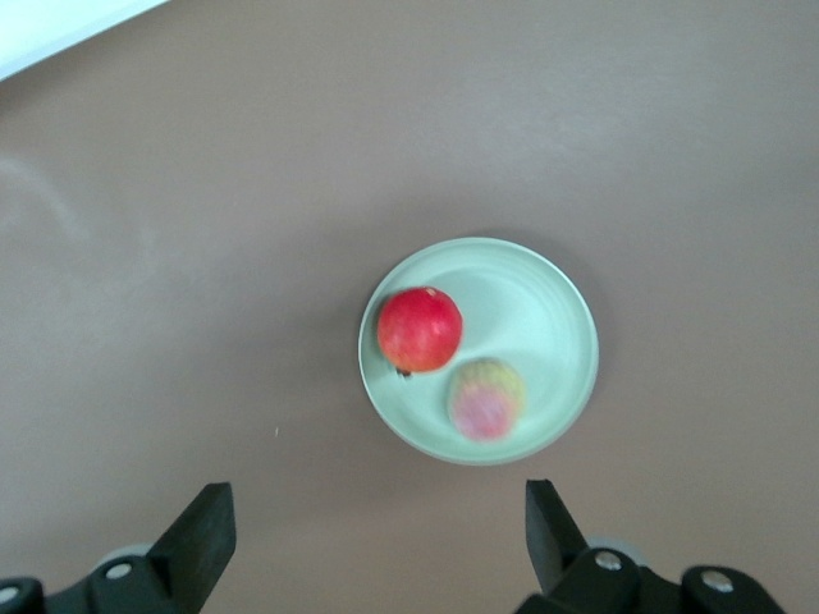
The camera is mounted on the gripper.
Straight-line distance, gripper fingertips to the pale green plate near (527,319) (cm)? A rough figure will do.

34

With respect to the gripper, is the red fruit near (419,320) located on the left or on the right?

right

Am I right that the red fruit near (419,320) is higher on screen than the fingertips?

yes

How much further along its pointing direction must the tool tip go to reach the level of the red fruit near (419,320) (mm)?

267

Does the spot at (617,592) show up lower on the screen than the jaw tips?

yes

